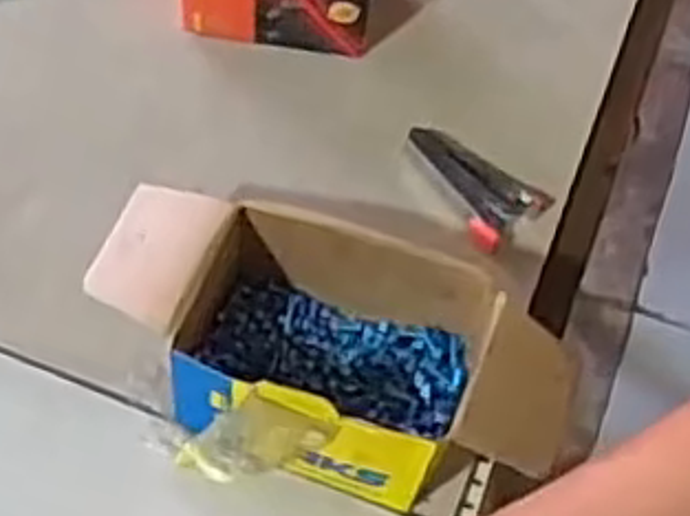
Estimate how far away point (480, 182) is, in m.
0.77
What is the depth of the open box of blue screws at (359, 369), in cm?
67.4
